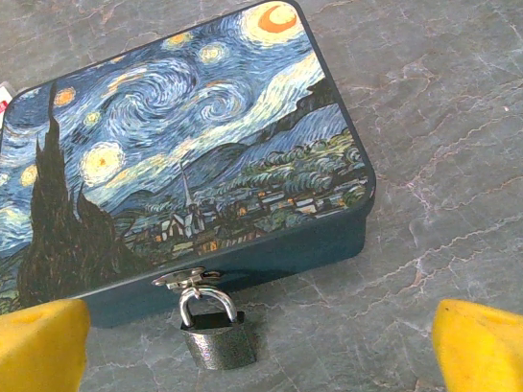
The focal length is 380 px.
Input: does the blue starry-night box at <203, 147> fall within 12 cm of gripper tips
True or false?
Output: true
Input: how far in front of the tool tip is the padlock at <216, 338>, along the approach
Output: 5.6 cm
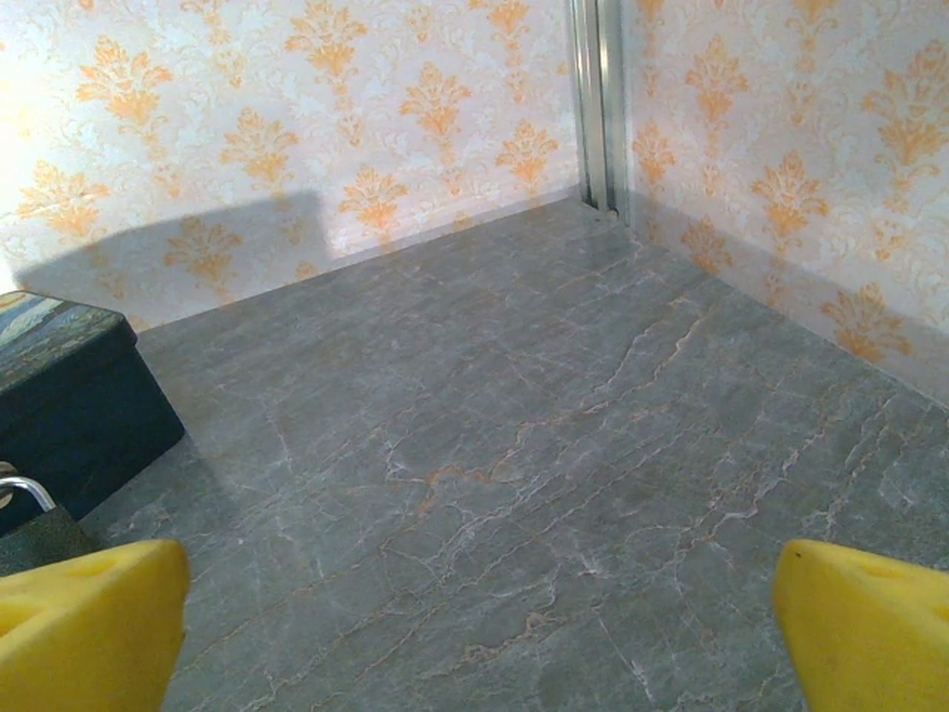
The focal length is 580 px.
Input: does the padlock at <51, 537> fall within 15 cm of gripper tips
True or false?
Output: false
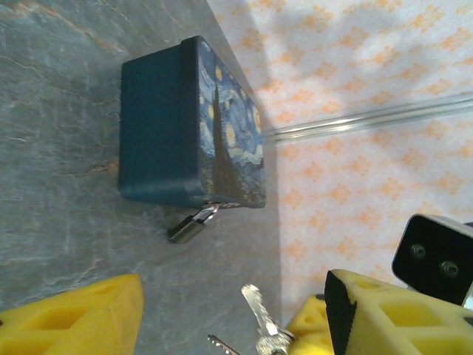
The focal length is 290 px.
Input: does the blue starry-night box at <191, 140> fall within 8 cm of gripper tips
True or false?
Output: false
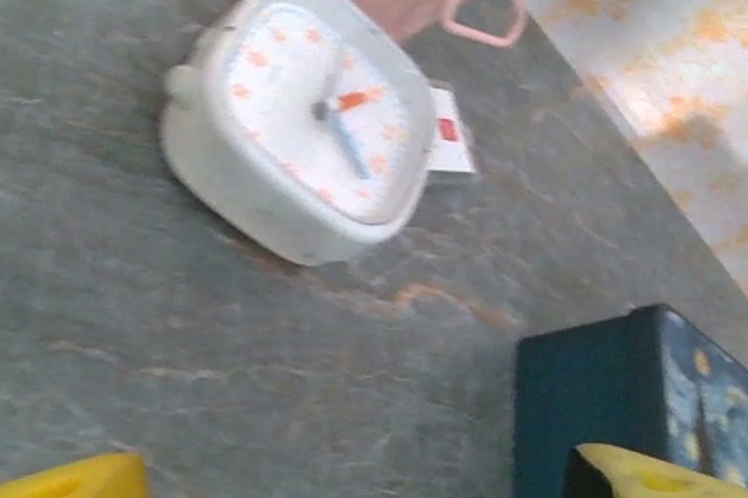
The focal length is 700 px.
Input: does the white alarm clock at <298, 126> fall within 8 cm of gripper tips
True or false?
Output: false
